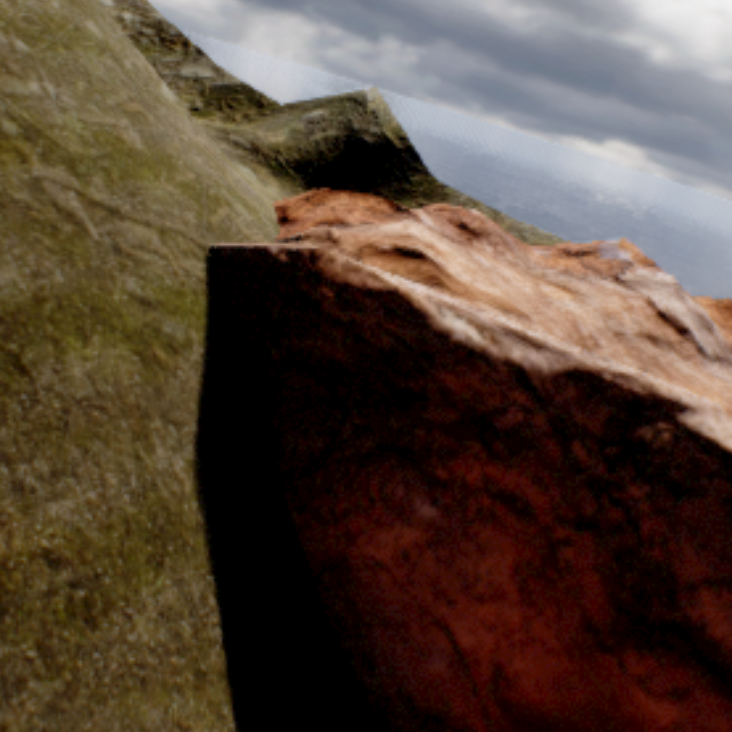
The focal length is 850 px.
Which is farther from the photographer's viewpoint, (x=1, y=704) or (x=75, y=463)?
(x=75, y=463)

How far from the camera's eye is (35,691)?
11489 mm

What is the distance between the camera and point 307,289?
16247 millimetres

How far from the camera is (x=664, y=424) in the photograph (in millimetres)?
14430

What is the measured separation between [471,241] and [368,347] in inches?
316

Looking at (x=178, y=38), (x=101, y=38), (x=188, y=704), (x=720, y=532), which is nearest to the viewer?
(x=188, y=704)

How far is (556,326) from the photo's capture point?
20.8 metres

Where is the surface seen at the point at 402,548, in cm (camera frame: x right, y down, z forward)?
(60, 289, 1506)

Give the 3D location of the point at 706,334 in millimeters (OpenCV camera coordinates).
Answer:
(10315, -1187, 26319)

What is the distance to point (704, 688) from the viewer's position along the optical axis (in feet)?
46.3

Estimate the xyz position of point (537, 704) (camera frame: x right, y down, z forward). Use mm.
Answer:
(2632, 5034, 14446)

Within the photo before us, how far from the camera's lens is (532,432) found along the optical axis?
15.1 metres

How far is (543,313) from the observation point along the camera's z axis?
68.6 ft

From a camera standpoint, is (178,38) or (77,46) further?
(178,38)

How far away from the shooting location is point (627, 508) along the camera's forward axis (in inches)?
576

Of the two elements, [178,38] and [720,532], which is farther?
[178,38]

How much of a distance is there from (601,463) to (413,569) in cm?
357

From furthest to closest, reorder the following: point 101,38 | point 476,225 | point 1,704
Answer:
point 476,225 → point 101,38 → point 1,704

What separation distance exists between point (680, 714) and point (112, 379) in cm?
1011

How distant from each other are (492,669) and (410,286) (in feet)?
21.7

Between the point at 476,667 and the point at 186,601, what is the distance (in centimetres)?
474

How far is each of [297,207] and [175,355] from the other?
815 cm

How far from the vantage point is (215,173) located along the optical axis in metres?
19.8
